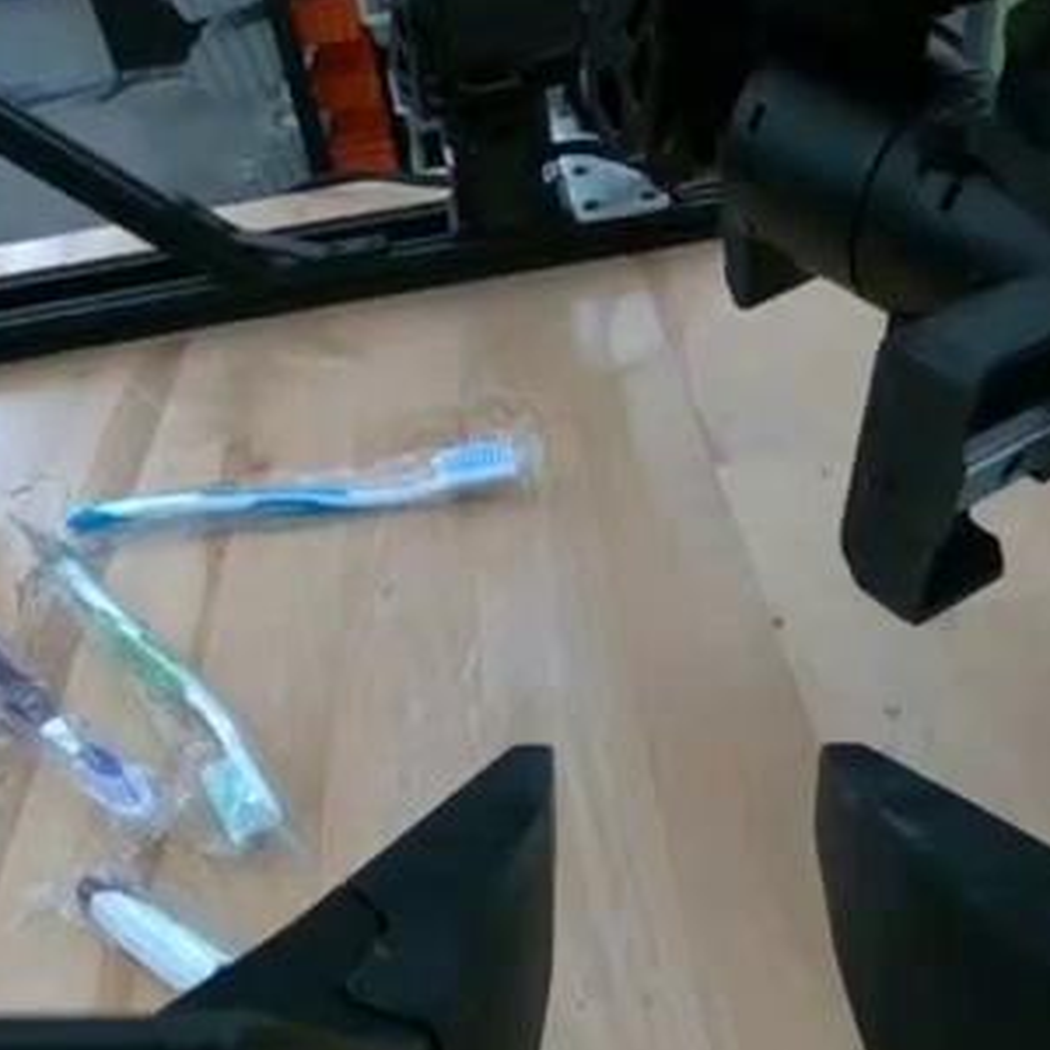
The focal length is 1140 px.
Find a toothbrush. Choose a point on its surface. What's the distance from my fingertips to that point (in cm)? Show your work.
Where the fingertips would meet: at (684, 787), depth ~ 10.9 cm
Toothbrush: at (481, 463), depth ~ 43.0 cm
Forward = object depth - fingertip depth = 43.0 - 10.9 = 32.1 cm
Right of the fingertips ~ -4.6 cm
Down from the fingertips ~ -6.8 cm
Total distance = sqrt(forward**2 + right**2 + down**2) = sqrt(32.1**2 + (-4.6)**2 + (-6.8)**2) = 33.1 cm
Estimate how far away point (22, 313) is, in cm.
59.1
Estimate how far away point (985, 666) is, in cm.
32.9
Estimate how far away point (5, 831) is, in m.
0.331
